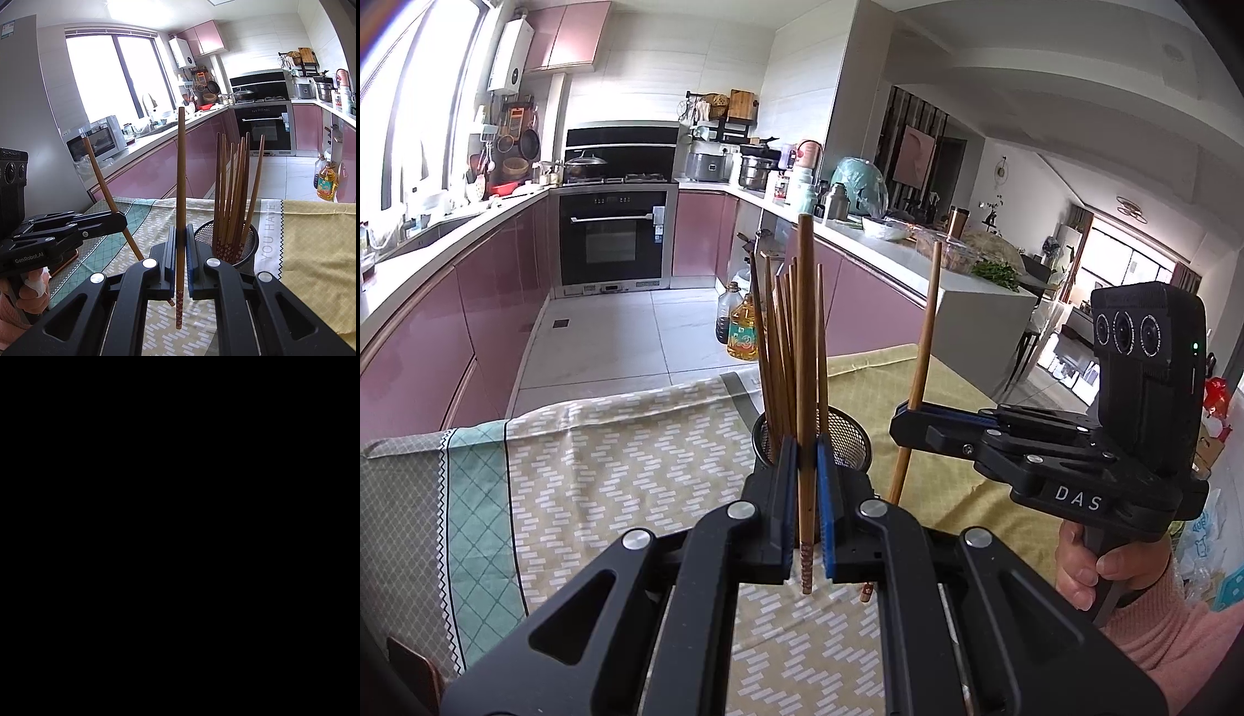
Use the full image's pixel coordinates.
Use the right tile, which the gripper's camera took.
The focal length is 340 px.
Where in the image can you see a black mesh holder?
(847, 435)

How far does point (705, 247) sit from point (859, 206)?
3.972ft

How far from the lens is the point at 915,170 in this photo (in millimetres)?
3321

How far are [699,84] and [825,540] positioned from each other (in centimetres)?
300.7

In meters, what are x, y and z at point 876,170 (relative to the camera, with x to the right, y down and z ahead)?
(0.386, -0.981, 1.565)

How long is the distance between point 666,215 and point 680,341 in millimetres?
931

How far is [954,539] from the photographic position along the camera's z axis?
0.231 feet

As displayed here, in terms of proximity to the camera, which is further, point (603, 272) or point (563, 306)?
point (603, 272)

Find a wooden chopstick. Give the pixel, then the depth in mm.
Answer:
(805, 341), 110 mm

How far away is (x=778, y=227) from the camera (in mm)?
1610

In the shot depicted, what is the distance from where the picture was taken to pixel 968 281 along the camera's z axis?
0.89 metres

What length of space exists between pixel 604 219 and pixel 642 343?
3.012ft

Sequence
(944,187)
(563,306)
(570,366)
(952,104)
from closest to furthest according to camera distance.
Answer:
(570,366)
(563,306)
(952,104)
(944,187)

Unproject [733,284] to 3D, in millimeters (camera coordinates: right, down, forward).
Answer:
(-372, -383, 1742)

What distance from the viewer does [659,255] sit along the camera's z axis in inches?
84.72

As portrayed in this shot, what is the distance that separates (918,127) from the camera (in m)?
3.06

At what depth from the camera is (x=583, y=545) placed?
0.20 metres

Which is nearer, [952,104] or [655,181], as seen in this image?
[655,181]

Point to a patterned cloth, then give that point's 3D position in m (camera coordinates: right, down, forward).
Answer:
[609, 468], at (-0.184, 0.107, 0.272)

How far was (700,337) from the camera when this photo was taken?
1.87 metres
